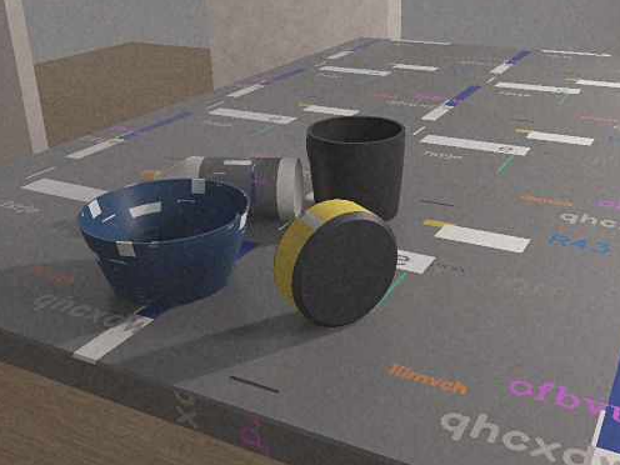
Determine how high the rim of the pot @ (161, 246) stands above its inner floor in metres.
0.055

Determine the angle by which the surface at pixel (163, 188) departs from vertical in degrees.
14

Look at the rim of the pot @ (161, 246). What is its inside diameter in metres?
0.125

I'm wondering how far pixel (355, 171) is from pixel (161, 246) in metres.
0.202

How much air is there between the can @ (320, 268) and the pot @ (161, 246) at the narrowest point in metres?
0.051

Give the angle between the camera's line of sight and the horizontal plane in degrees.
25

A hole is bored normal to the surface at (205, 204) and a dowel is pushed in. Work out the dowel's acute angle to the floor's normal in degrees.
74

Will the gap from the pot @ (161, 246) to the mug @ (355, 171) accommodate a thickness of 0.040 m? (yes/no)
yes

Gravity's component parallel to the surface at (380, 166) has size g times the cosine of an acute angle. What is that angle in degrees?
3

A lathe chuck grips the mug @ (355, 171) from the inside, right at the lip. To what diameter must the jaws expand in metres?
0.084

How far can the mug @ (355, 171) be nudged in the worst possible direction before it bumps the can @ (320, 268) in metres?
0.116

